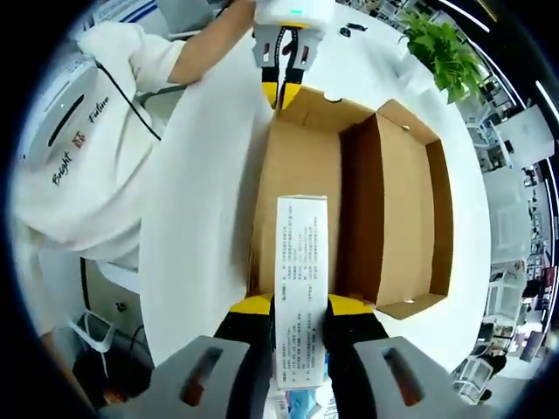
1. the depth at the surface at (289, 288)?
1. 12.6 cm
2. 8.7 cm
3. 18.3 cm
2
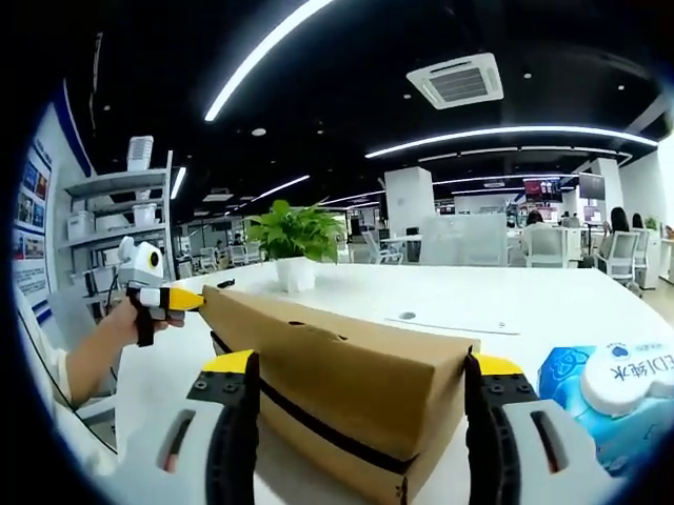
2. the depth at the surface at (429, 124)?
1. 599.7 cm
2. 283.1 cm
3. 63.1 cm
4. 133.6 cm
2
